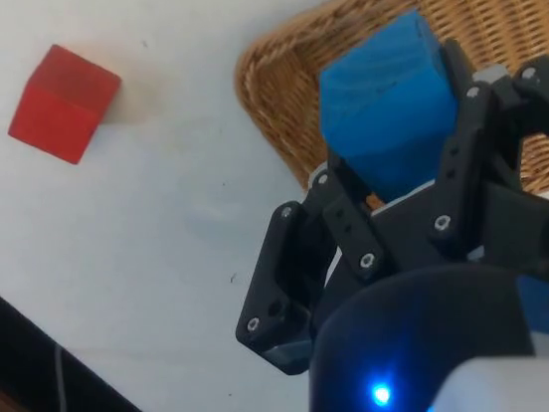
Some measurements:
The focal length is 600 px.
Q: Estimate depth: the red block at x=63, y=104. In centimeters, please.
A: 38.5 centimeters
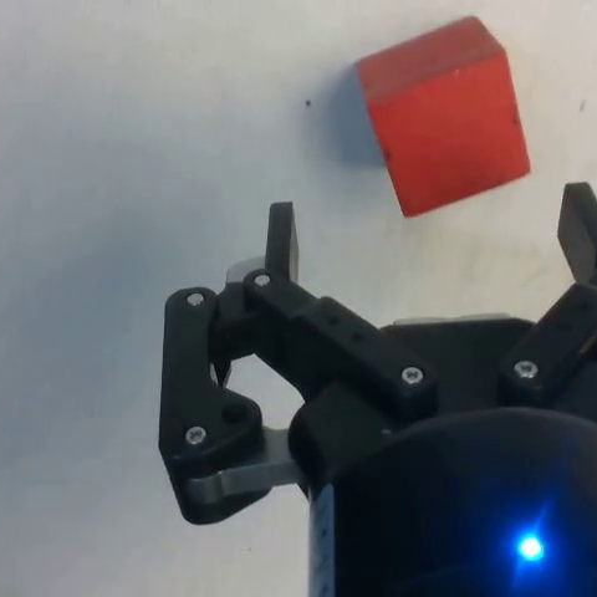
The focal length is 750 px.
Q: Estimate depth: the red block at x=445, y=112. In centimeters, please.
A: 26.8 centimeters
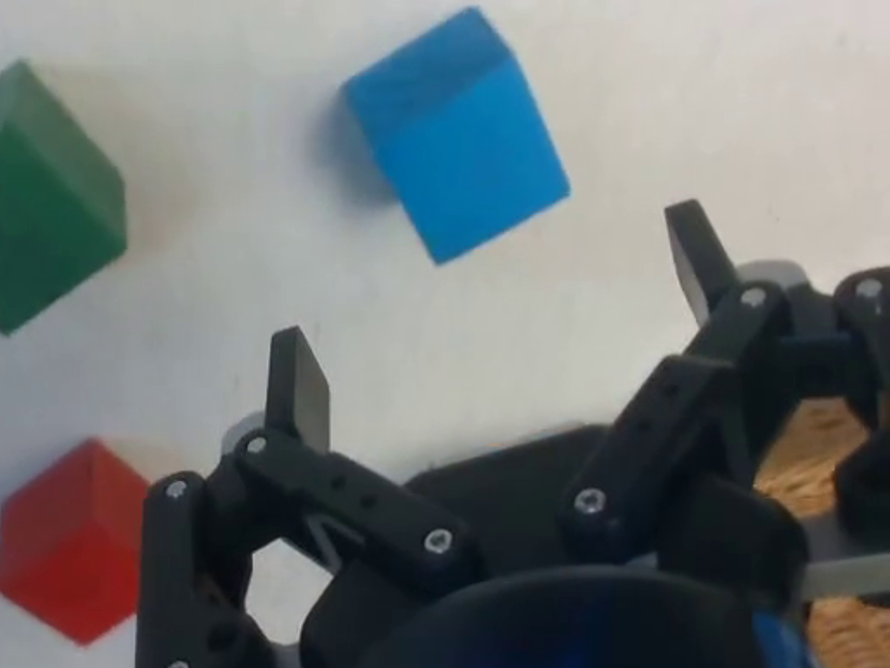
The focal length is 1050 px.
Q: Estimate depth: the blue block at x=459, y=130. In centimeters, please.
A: 31.4 centimeters
